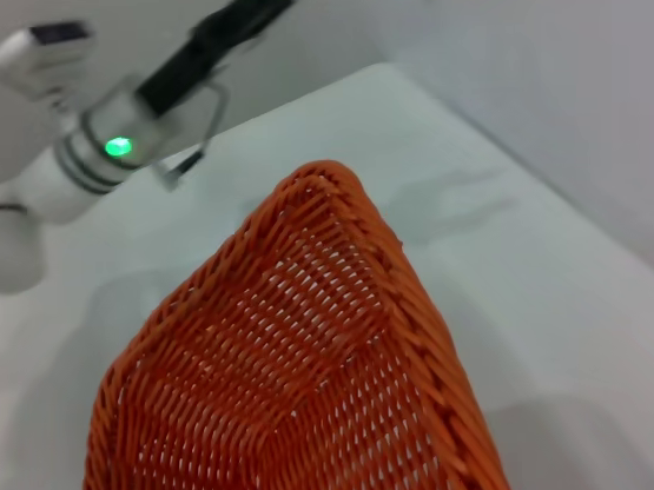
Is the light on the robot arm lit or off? It is lit.
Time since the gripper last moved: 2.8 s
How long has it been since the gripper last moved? 2.8 seconds
Of the point at (502, 191) and the point at (556, 284), which one is farther from the camera? Tell me briefly. The point at (502, 191) is further away.
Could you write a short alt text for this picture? An orange-red woven basket on a white surface, with a blurry white and black robot arm behind it.
Work out how far the point at (502, 191) is from the basket at (299, 399). Tell me briefly. They're about 10.5in apart.
Could you estimate how much farther the point at (410, 117) is from the camera than the basket at (299, 399)? Tell me briefly. Around 10.6in deeper.
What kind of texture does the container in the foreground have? It has a woven, wicker-like texture with a thick braided rim.
